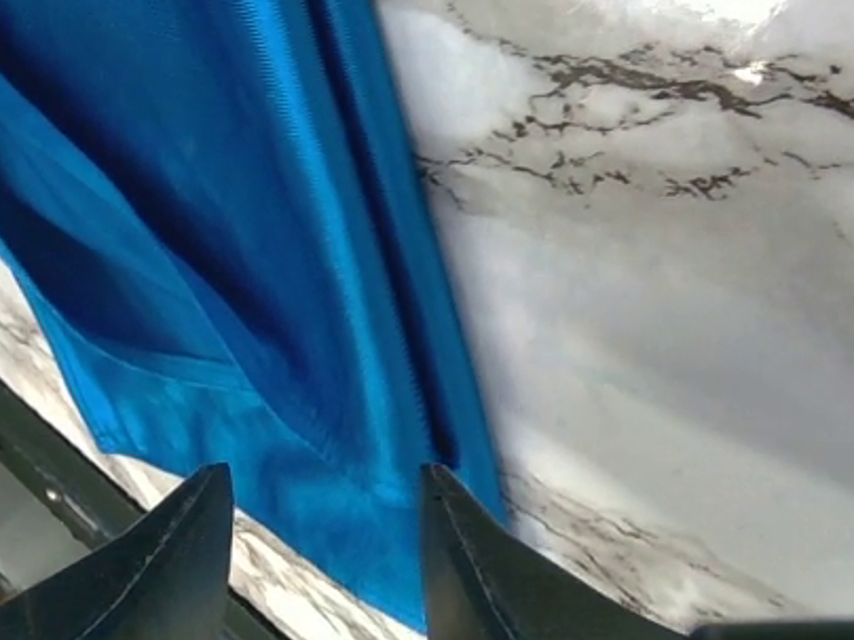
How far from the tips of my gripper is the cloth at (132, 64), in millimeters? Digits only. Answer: 117
